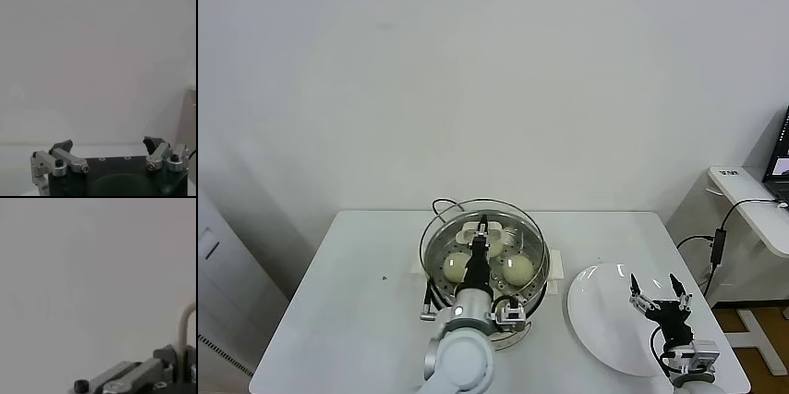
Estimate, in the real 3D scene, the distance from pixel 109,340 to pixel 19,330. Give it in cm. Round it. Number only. 15
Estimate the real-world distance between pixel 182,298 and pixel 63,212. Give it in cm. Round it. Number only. 24
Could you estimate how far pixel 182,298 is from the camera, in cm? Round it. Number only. 52
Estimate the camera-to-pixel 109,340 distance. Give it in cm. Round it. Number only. 54
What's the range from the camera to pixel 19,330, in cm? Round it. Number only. 57
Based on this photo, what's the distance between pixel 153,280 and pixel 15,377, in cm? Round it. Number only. 28
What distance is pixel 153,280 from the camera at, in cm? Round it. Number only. 52
